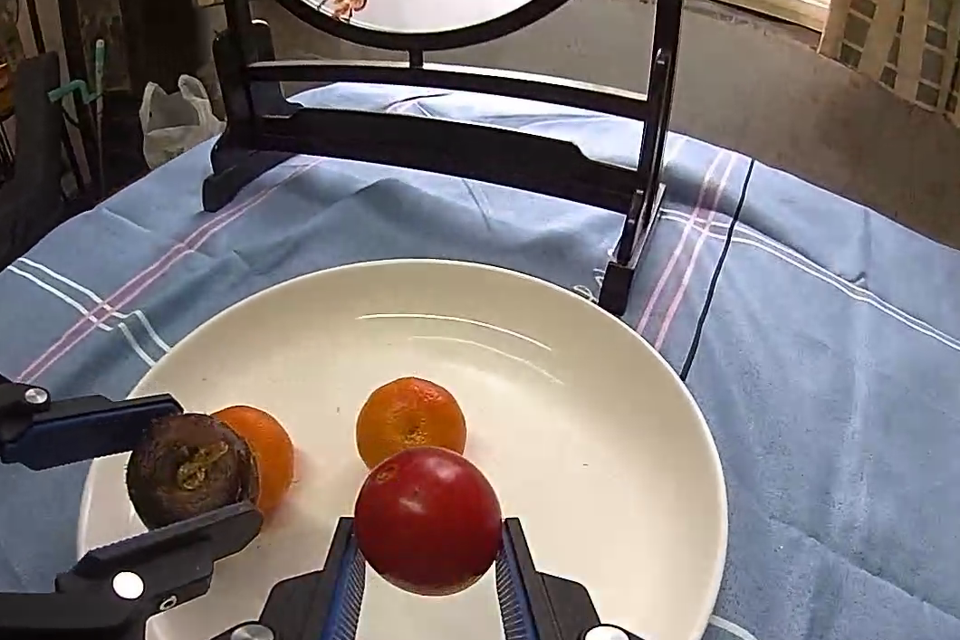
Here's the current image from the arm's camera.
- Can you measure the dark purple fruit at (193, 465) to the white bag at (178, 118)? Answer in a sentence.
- The distance separating the dark purple fruit at (193, 465) and the white bag at (178, 118) is roughly 48.1 inches.
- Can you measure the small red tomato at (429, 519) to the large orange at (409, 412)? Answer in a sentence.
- The distance separating the small red tomato at (429, 519) and the large orange at (409, 412) is roughly 4.3 inches.
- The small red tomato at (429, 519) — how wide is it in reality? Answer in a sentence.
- The small red tomato at (429, 519) has a width of 1.2 inches.
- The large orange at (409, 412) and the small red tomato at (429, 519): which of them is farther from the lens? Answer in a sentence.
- Between the small red tomato at (429, 519) and the large orange at (409, 412), the one that lies farther from the camera is the large orange.
